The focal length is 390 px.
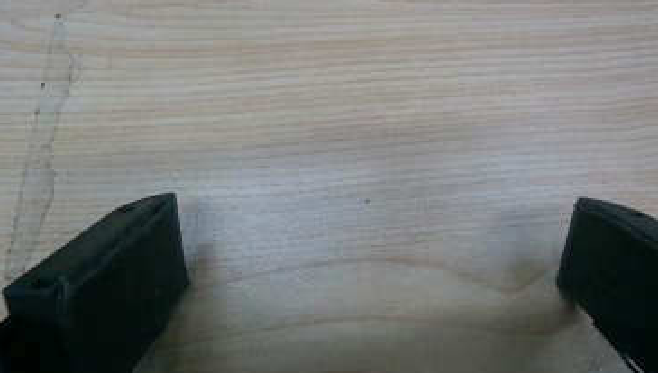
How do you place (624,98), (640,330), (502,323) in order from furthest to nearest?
1. (624,98)
2. (502,323)
3. (640,330)

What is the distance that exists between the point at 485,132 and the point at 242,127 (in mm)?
70

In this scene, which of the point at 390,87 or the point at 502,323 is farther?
the point at 390,87

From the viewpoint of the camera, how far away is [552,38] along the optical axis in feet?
0.416

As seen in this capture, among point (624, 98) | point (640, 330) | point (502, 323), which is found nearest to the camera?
point (640, 330)

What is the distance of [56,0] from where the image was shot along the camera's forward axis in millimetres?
137

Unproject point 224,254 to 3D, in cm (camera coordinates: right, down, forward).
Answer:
(-2.8, 1.8, 10.3)

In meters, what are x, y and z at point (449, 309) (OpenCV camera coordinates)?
(0.030, 0.031, 0.096)

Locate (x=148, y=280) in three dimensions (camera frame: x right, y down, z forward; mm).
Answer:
(-33, 17, 72)

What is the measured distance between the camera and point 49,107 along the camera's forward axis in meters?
0.118

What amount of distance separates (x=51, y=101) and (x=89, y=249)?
0.267 feet

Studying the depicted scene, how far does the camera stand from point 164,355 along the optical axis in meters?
0.091

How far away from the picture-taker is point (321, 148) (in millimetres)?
111

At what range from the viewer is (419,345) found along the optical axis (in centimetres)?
9.3

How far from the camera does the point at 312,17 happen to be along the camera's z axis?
13.2 cm

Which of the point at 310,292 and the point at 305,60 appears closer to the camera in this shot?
the point at 310,292

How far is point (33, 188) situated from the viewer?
10.9 centimetres

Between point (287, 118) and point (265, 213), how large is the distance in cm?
2.9

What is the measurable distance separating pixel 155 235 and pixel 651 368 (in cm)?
8.8

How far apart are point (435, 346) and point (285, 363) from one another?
0.036 meters

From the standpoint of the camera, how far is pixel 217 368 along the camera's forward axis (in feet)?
0.302
